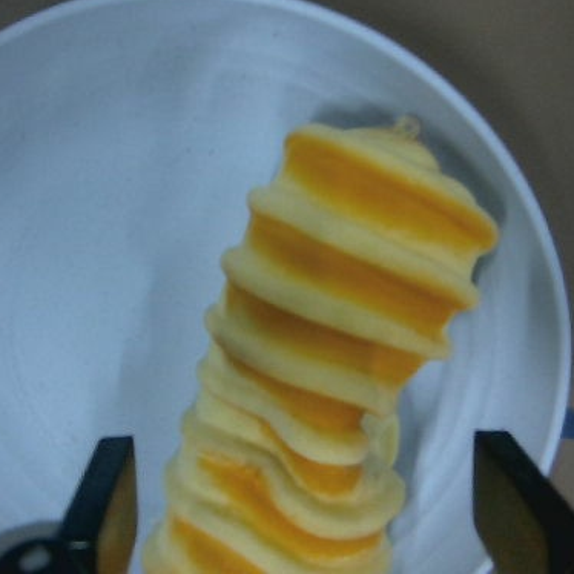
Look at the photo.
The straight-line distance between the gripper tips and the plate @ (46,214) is 4.8 in.
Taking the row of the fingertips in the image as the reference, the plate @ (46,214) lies above it.
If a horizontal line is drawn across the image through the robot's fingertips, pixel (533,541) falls below it.
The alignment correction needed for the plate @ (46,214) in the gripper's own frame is 3.1 in left and 1.8 in up.
